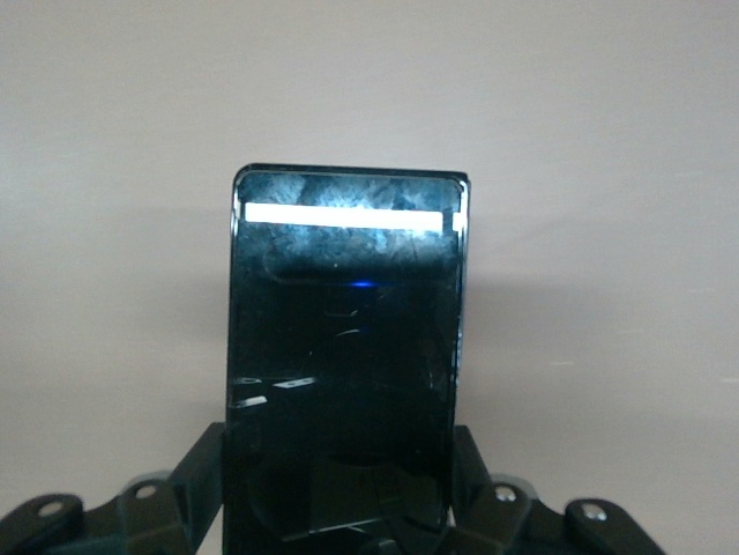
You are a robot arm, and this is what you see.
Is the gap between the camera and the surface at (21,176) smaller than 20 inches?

Yes.

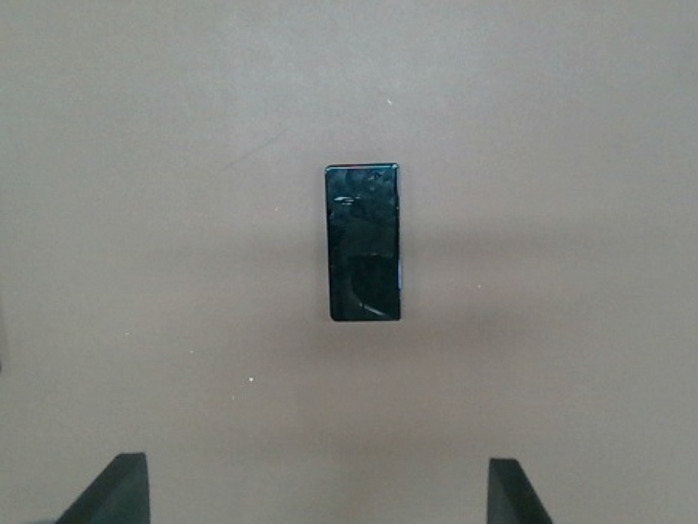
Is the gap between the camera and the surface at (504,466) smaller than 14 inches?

Yes.

